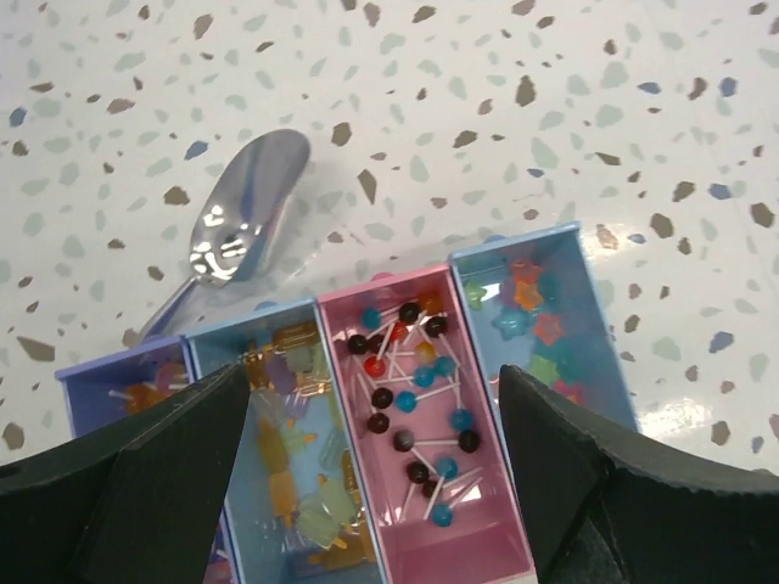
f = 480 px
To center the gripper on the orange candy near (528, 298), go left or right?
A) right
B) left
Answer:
A) right
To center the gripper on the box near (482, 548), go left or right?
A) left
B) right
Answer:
B) right
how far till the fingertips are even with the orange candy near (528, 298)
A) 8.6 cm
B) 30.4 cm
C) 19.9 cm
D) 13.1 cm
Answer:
D) 13.1 cm
